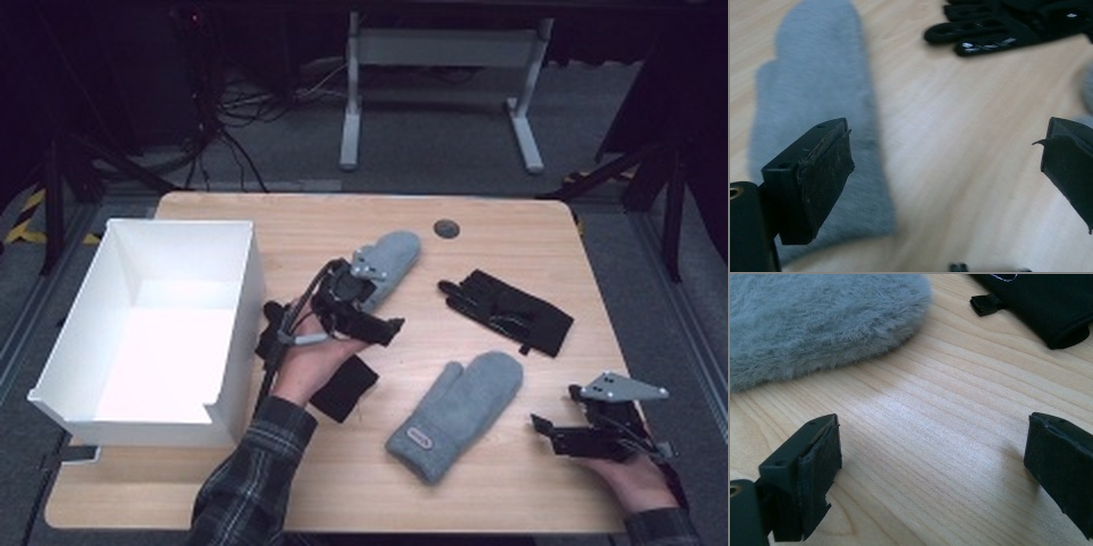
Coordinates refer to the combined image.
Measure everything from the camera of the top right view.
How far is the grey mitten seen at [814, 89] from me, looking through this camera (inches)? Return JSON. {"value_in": 8.1}
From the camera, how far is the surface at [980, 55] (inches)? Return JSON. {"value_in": 9.2}
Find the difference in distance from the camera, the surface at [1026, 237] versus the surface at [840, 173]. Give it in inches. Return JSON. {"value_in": 2.5}
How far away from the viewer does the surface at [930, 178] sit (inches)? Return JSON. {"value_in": 7.2}
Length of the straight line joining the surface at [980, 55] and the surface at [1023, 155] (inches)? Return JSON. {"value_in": 4.3}
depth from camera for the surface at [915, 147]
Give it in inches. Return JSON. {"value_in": 7.6}
